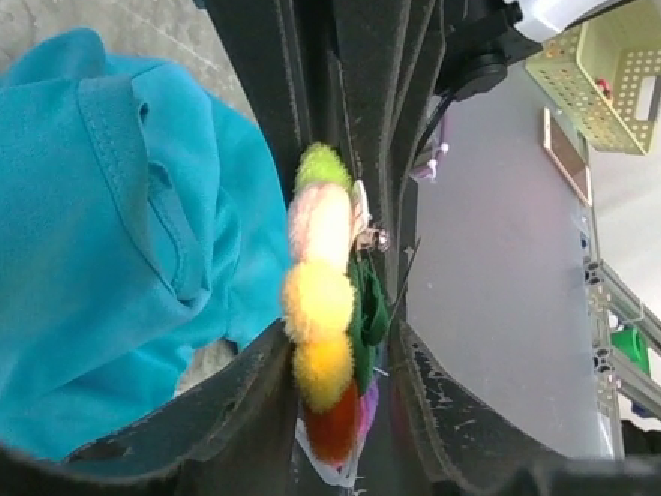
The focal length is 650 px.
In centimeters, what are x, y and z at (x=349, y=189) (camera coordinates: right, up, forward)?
(0.4, 1.2, 13.8)

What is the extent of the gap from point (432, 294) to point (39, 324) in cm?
36.7

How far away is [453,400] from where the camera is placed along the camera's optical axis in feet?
0.31

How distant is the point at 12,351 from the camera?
0.685ft

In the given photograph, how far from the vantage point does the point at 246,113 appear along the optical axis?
0.42 metres

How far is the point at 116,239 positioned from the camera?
20.2 centimetres

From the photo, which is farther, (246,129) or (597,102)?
(597,102)

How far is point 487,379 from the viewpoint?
562 mm

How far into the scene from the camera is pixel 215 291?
31.5 cm

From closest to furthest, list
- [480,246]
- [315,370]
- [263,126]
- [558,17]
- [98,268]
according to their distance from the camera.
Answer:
[315,370] → [263,126] → [98,268] → [558,17] → [480,246]

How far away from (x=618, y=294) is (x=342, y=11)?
2.766ft

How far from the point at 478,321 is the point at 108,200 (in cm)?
44.0

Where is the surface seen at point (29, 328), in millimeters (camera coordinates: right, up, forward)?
(-92, -25, 204)

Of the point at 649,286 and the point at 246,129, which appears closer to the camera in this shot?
the point at 246,129

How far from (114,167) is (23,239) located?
32 mm

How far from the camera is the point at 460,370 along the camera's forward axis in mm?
531

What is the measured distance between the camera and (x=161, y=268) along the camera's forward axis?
0.22 meters

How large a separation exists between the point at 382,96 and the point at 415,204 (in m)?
0.41

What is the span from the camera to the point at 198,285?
0.878 ft

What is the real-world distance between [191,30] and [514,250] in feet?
1.36

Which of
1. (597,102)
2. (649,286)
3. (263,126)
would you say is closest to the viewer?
(263,126)

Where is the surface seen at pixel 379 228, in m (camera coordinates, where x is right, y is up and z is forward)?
(0.011, 0.004, 0.146)

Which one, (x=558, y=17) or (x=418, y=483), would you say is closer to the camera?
(x=418, y=483)
